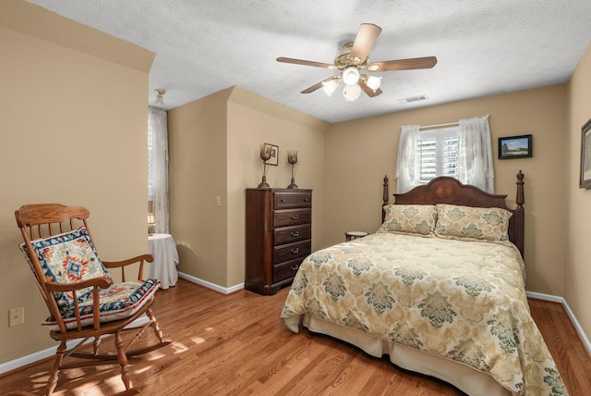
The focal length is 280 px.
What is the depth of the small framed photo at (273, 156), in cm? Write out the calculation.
Edge pixels: (272, 144), (272, 165)
Real span: about 30.4 cm
Apparent span = 165 - 144 = 21 px
Distance = focal length * real span / apparent span = 280 * 30.4 / 21 = 405.3 cm
